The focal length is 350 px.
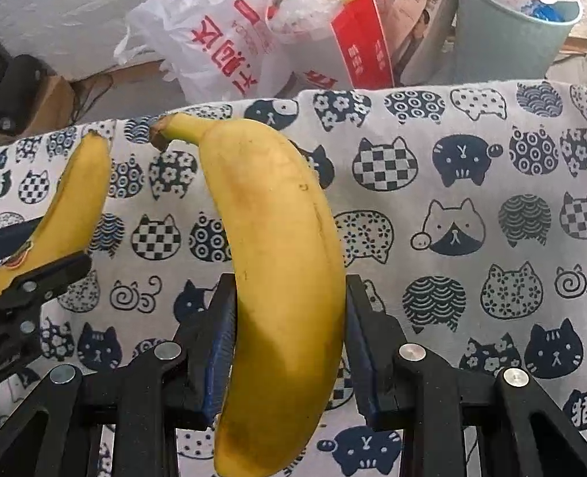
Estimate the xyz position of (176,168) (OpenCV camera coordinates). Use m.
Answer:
(-0.085, -0.050, 0.244)

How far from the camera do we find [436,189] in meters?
0.210

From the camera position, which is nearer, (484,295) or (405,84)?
(484,295)

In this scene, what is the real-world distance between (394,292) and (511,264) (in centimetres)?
8.0

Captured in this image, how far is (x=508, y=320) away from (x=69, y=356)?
11.96 inches

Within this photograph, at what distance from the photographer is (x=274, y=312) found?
0.102 m

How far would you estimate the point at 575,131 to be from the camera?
0.620ft

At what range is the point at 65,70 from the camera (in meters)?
0.800

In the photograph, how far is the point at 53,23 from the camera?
2.075 feet

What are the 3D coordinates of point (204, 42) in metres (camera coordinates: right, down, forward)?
(-0.163, -0.352, 0.557)

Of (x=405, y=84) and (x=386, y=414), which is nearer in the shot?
(x=386, y=414)

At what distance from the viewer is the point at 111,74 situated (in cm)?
84.3

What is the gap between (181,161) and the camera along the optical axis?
24.5cm

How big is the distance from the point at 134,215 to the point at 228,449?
192 mm

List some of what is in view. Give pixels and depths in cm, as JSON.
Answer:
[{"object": "plain banana", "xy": [281, 274], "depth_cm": 10.4}]

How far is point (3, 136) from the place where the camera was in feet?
2.356

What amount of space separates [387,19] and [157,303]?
66.4 centimetres
